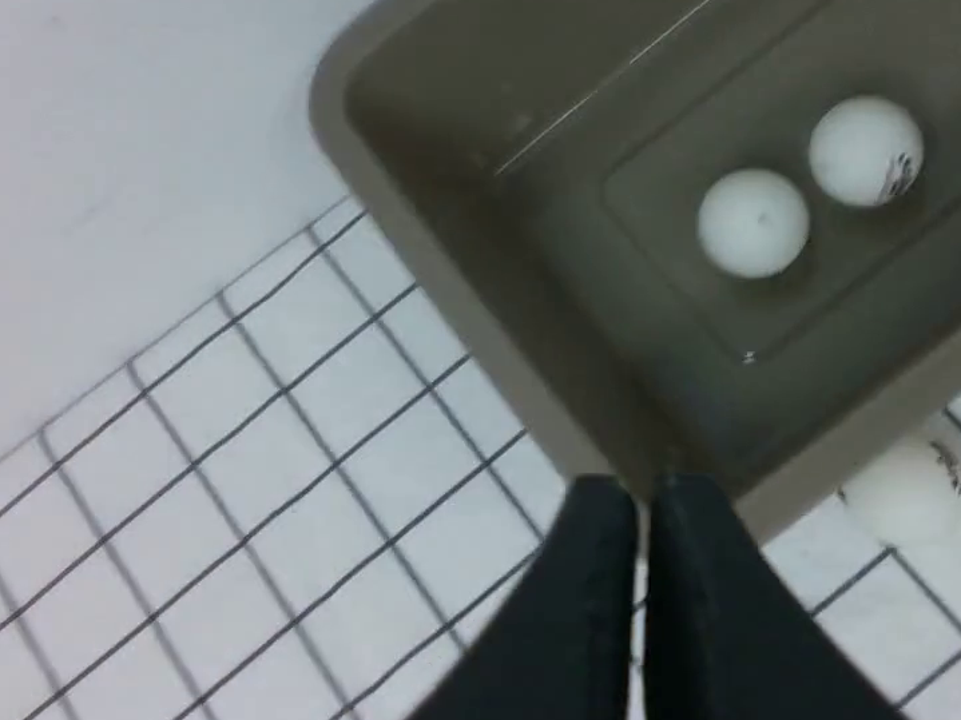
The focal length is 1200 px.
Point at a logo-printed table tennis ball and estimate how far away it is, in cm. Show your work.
Location: (908, 493)
Edges: (867, 532), (957, 461)
Size in the image = √((957 − 867)² + (532 − 461)²) = 115 px
Real size ≈ 3.8 cm
Distance = focal length × real size ÷ size in the image = 1200 × 3.8 ÷ 115 = 39.7 cm
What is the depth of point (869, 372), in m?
0.424
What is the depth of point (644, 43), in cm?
47.8
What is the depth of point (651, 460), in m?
0.397
